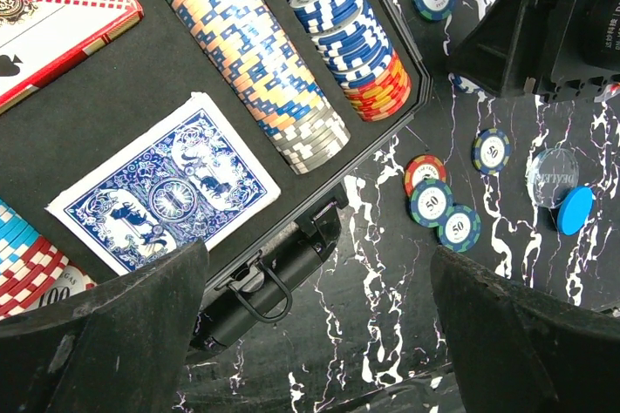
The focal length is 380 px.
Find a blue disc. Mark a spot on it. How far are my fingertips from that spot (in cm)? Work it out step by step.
Where the fingertips would meet: pixel (315, 252), depth ≈ 14.9 cm
Blue disc: pixel (576, 207), depth ≈ 36.7 cm
Forward = object depth − fingertip depth = 36.7 − 14.9 = 21.8 cm
Right of the fingertips ≈ 25.3 cm
Down from the fingertips ≈ -1.7 cm
Straight-line distance = √(forward² + right² + down²) = √(21.8² + 25.3² + (-1.7)²) = 33.4 cm
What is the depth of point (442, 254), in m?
0.136
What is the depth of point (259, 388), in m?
0.289
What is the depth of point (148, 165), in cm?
18.0
